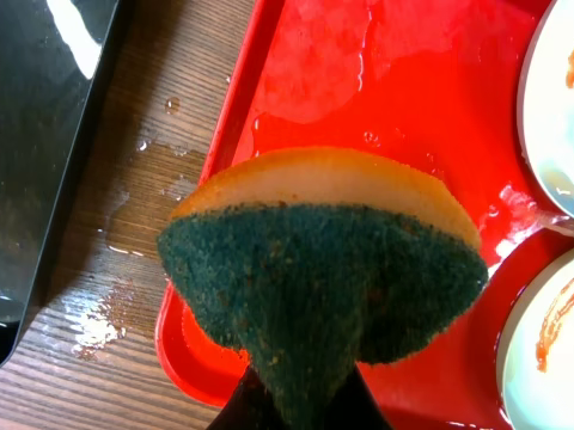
- Estimate how far from the lens the sponge at (317, 275) is.
- 0.066 meters
